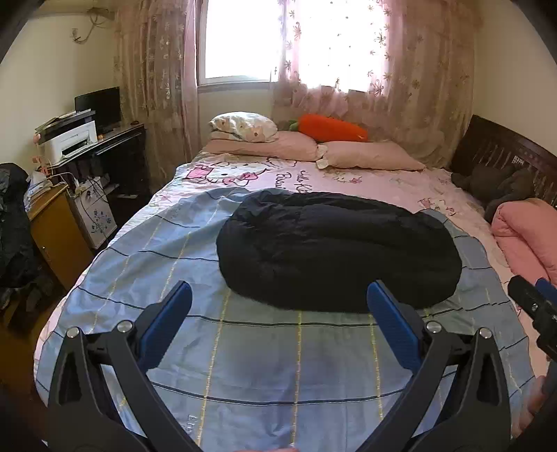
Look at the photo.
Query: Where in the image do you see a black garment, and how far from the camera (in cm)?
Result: (334, 250), 41.5 centimetres
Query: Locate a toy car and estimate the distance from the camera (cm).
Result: not in frame
